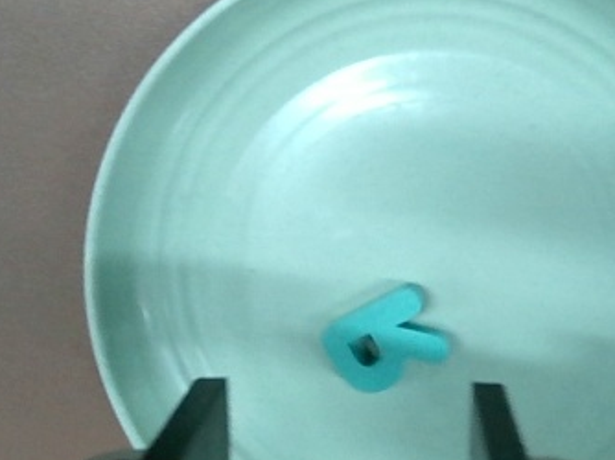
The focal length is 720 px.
If I'm looking through this camera, how far away is the mint green plate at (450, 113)? Reply in plain English.
21.6 cm, roughly.
hmm, the mint green plate... left of my hand or right? Reply in plain English.
I'd say right.
in gripper frame, up/down to the mint green plate? Reply in plain English.
Go 7.4 cm up.
